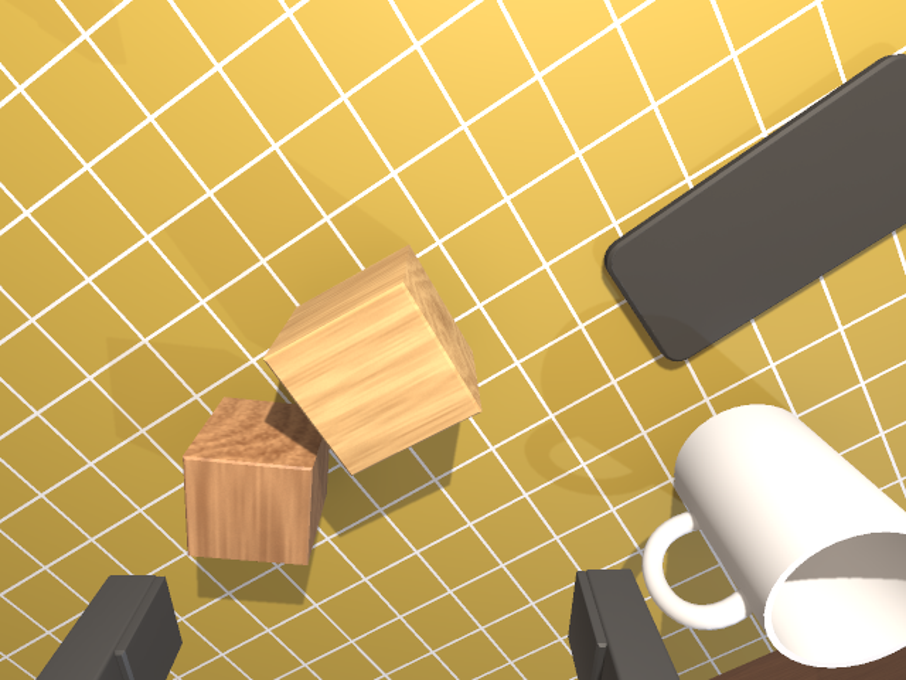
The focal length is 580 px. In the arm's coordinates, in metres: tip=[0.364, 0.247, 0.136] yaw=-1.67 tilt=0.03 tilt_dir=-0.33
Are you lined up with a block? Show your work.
Block: at (377, 363)
Spot straight below the gripper: (401, 374)
Offset right in the image ≈ -0.008 m
Offset up in the image ≈ 0.004 m
Image right, in the arm's axes = (cos(yaw), sin(yaw)) = (cos(-1.67), sin(-1.67)) = (-0.099, -0.995)
Image up, in the arm's axes = (-sin(yaw), cos(yaw)) = (0.995, -0.099)
Move = offset right × image right + offset up × image up = -0.008 × (-0.099, -0.995) + 0.004 × (0.995, -0.099) = (0.005, 0.008) m
New position = tip + move = (0.364, 0.247) + (0.005, 0.008) = (0.369, 0.255) m
Distance to move = √(0.005² + 0.008²) = 0.009 m
Lined up (within 0.02 m)? 0.009 < 0.02, so yes
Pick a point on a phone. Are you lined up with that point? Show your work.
Phone: at (770, 217)
Spot straight below the gripper: (401, 374)
Offset right in the image ≈ 0.160 m
Offset up in the image ≈ 0.048 m
Image right, in the arm's axes = (cos(yaw), sin(yaw)) = (cos(-1.67), sin(-1.67)) = (-0.099, -0.995)
Image up, in the arm's axes = (-sin(yaw), cos(yaw)) = (0.995, -0.099)
Move = offset right × image right + offset up × image up = 0.160 × (-0.099, -0.995) + 0.048 × (0.995, -0.099) = (0.032, -0.164) m
New position = tip + move = (0.364, 0.247) + (0.032, -0.164) = (0.396, 0.083) m
Distance to move = √(0.032² + (-0.164)²) = 0.167 m
Lined up (within 0.02 m)? 0.167 ≥ 0.02, so no
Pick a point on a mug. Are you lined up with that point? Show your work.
Mug: at (777, 523)
Spot straight below the gripper: (401, 374)
Offset right in the image ≈ 0.151 m
Offset up in the image ≈ -0.061 m
Image right, in the arm's axes = (cos(yaw), sin(yaw)) = (cos(-1.67), sin(-1.67)) = (-0.099, -0.995)
Image up, in the arm's axes = (-sin(yaw), cos(yaw)) = (0.995, -0.099)
Move = offset right × image right + offset up × image up = 0.151 × (-0.099, -0.995) + (-0.061) × (0.995, -0.099) = (-0.076, -0.144) m
New position = tip + move = (0.364, 0.247) + (-0.076, -0.144) = (0.288, 0.103) m
Distance to move = √((-0.076)² + (-0.144)²) = 0.163 m
Lined up (within 0.02 m)? 0.163 ≥ 0.02, so no
